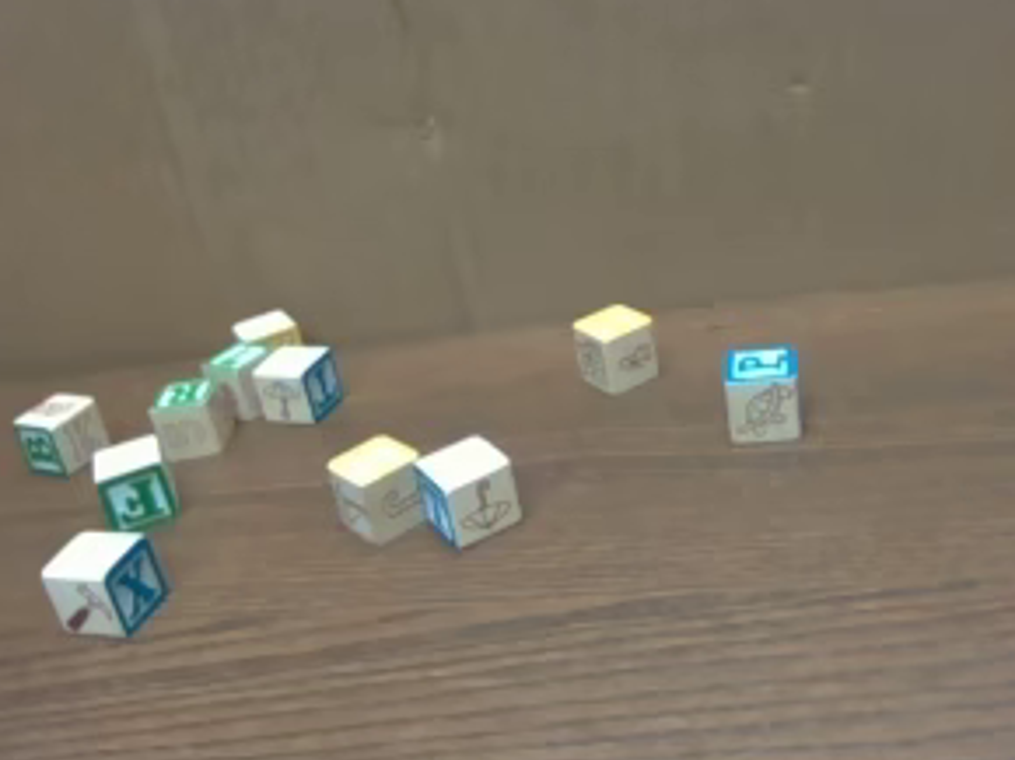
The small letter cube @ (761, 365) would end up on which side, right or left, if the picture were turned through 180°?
left
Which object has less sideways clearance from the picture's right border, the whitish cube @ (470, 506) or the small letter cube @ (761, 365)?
the small letter cube
